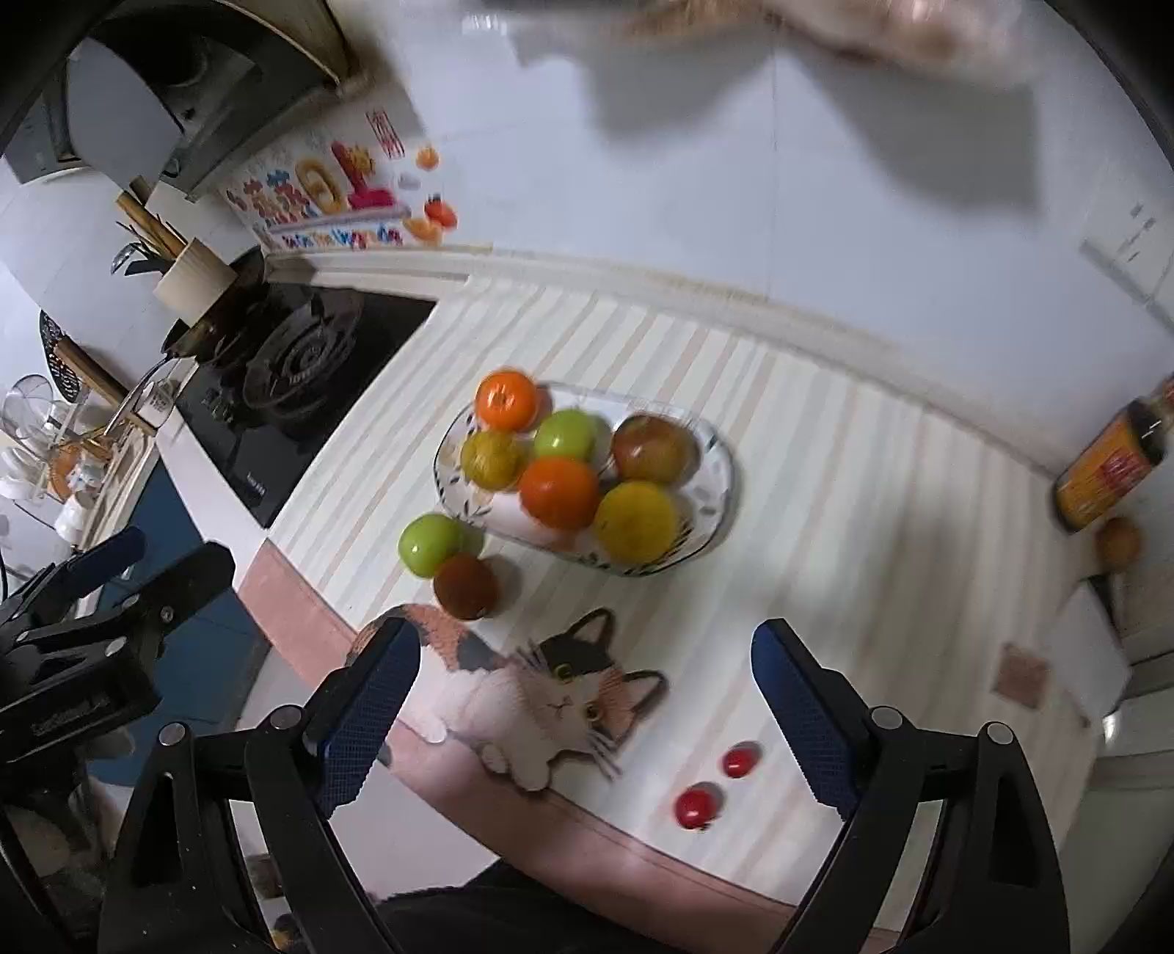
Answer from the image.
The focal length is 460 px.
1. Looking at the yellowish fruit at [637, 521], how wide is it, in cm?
About 5.9 cm
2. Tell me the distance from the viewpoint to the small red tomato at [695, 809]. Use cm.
About 25.7 cm
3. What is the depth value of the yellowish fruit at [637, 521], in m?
About 0.319 m
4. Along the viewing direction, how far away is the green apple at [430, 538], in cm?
About 36.9 cm
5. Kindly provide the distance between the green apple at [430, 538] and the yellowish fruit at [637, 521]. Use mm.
About 176 mm
